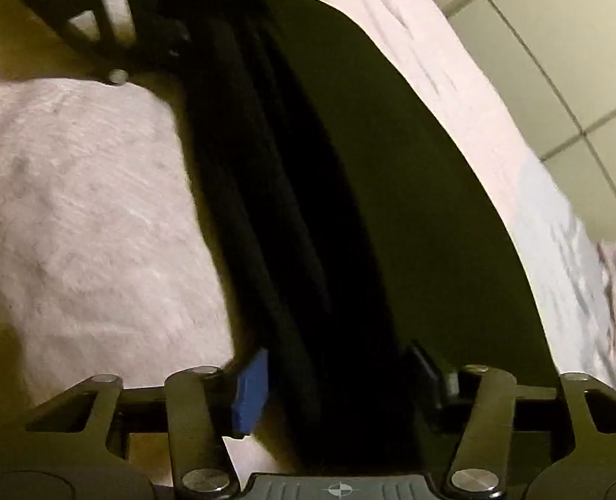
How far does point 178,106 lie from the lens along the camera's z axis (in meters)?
0.234

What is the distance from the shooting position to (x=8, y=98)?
0.169 m

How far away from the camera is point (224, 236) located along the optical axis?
0.691 ft

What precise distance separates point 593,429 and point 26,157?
209mm

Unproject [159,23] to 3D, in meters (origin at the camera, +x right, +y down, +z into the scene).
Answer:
(-0.083, -0.123, 0.215)

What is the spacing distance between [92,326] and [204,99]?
0.139 m

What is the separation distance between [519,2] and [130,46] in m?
2.240

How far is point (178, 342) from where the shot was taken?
0.173m

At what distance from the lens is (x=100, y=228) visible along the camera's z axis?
17.0 cm

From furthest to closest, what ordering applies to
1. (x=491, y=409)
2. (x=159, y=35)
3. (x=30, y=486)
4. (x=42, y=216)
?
(x=159, y=35), (x=42, y=216), (x=491, y=409), (x=30, y=486)

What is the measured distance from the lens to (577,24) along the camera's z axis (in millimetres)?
1692

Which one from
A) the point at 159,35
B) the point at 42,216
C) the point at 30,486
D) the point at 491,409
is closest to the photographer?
the point at 30,486

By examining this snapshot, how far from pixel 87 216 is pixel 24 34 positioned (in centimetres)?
12.0

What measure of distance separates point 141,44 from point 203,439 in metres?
0.219

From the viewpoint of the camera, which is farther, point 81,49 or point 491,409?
point 81,49

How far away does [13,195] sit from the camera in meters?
0.154

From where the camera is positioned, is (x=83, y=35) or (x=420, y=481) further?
(x=83, y=35)

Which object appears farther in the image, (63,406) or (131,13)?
(131,13)

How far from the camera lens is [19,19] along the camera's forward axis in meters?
0.185

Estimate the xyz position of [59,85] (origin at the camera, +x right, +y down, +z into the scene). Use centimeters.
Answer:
(-12.5, -8.0, 18.7)

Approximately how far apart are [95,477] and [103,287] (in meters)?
0.119

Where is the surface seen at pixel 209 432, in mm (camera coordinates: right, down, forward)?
(-17, 31, 70)

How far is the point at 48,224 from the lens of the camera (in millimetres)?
157
